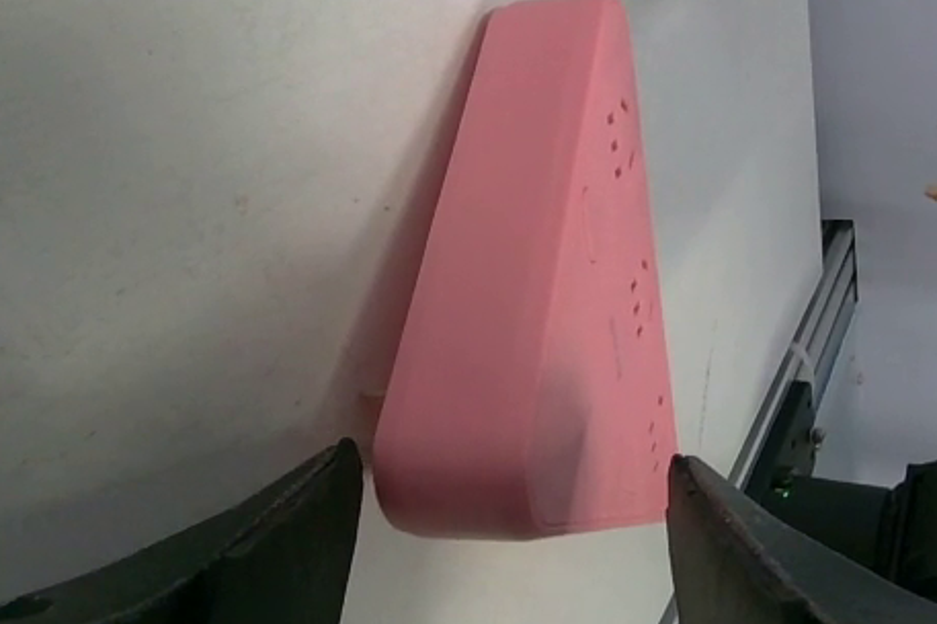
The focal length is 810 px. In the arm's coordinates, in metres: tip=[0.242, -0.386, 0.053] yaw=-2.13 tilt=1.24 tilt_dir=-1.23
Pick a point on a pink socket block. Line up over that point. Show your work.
Pink socket block: at (527, 423)
Where the gripper would land: (512, 468)
Gap right in the picture ≈ -0.006 m
Gap up in the picture ≈ 0.009 m
Picture right, in the arm's axes = (cos(yaw), sin(yaw)) = (cos(-2.13), sin(-2.13)) = (-0.531, -0.848)
Picture up, in the arm's axes = (-sin(yaw), cos(yaw)) = (0.848, -0.531)
Move = gap right × picture right + gap up × picture up = -0.006 × (-0.531, -0.848) + 0.009 × (0.848, -0.531) = (0.011, 0.000) m
Target = tip + move = (0.242, -0.386) + (0.011, 0.000) = (0.253, -0.386) m
Distance to move = √(0.011² + 0.000²) = 0.011 m
Lined up before moving (within 0.02 m)? 0.011 < 0.02, so yes
